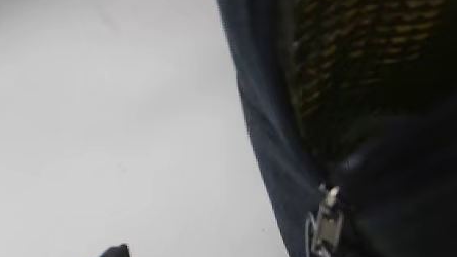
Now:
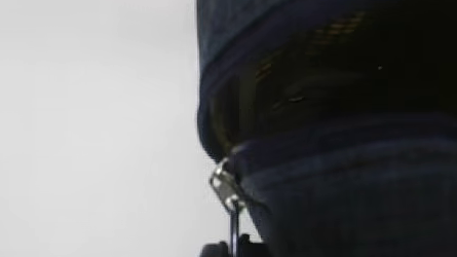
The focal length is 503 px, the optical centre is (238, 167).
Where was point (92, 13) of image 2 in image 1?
[49, 110]
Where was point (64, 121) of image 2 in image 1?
[5, 233]
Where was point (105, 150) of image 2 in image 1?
out of view
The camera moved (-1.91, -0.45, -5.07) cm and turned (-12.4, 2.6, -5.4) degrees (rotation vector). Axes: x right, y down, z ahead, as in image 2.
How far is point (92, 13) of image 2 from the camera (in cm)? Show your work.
Same point in image 1: (49, 110)
Lens distortion: small
With the camera's turn undone = (49, 110) rotated by (12.4, -2.6, 5.4) degrees = (23, -27)
Parallax in x = 23 - 92 = -69 px
Pixels from centre = 23 - 238 = -215 px
Depth = (focal length · move right - pixels from centre · move ahead) / parallax = (503 · (-1.91) - (-215) · (-5.07)) / (-69) = (-960.73 - 1090.05) / (-69) = -2050.78 / (-69) = 29.7 cm
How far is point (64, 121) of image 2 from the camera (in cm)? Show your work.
Same point in image 1: (5, 233)
Lens distortion: small
With the camera's turn undone = (5, 233) rotated by (12.4, -2.6, 5.4) degrees = (-23, 100)
Parallax in x = -23 - 64 = -87 px
Pixels from centre = -23 - 238 = -261 px
Depth = (focal length · move right - pixels from centre · move ahead) / parallax = (503 · (-1.91) - (-261) · (-5.07)) / (-87) = (-960.73 - 1323.27) / (-87) = -2284 / (-87) = 26.3 cm
